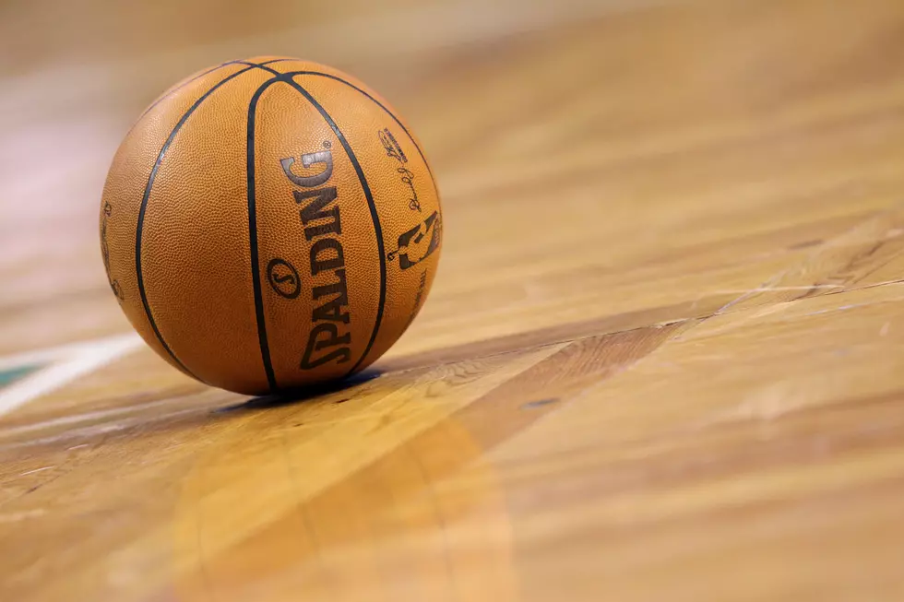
Could you tell me whether the orange basketball @ <269, 226> would fit into a gap 400 mm wide? yep
what depth is the orange basketball @ <269, 226> at Seen from the camera, the orange basketball @ <269, 226> lies at a depth of 1133 mm.
